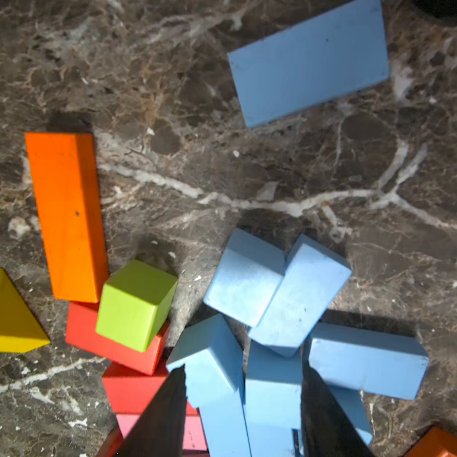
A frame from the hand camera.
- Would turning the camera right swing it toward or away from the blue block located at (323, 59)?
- toward
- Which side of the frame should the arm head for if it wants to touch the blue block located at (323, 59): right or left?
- right
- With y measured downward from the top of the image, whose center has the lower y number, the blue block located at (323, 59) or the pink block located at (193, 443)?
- the blue block
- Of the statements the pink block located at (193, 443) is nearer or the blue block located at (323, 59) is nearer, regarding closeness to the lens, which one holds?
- the blue block is nearer
